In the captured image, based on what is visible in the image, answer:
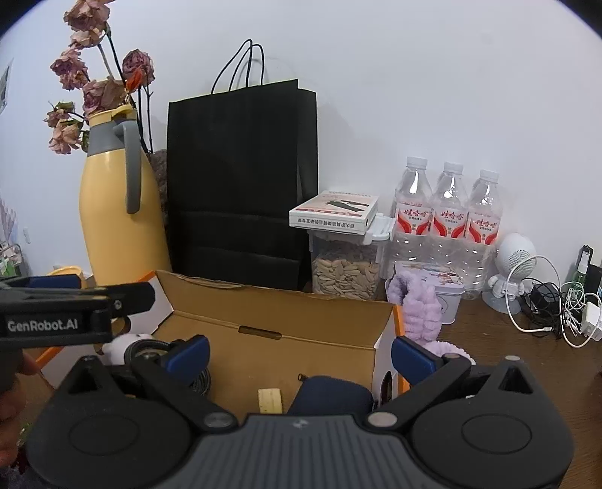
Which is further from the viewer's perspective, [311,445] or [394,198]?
[394,198]

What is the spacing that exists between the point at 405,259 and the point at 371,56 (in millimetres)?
348

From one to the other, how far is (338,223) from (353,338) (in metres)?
0.139

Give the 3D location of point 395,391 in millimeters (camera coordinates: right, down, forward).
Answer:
(75, 96, 200)

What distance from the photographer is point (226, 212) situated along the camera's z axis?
43.1 cm

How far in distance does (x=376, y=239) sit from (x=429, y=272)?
0.358 ft

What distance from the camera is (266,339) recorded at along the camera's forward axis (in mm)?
343

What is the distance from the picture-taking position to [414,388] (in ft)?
0.227

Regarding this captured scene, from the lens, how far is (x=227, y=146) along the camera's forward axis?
38.7 cm

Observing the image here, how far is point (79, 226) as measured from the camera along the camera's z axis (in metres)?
0.742

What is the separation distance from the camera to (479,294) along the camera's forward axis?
44.0 centimetres

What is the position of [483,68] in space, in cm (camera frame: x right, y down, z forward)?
(30.3, -33.9, 29.6)

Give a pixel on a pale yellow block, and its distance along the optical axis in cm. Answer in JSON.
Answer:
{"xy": [270, 401], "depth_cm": 24.2}

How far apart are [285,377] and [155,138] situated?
0.575m

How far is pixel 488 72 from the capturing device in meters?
0.296

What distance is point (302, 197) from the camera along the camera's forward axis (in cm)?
39.2

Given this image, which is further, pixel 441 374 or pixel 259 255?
pixel 259 255

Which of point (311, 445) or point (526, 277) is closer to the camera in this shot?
point (311, 445)
